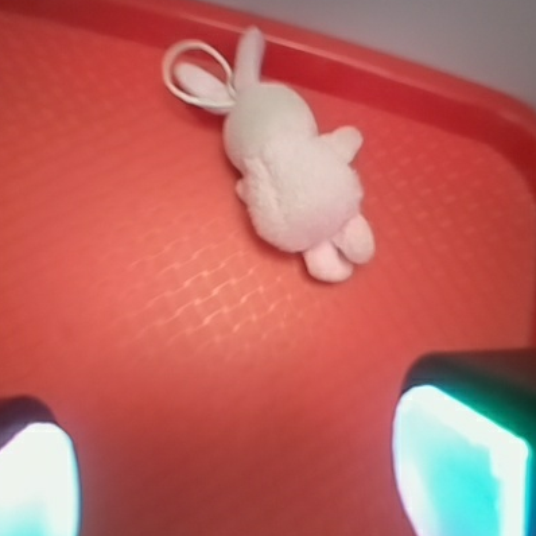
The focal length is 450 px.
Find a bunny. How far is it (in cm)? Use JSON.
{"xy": [298, 185], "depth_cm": 14.9}
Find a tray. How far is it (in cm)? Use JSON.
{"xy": [41, 236], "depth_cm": 17.3}
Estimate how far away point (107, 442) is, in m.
0.160
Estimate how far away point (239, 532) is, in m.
0.157
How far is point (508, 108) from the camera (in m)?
0.184
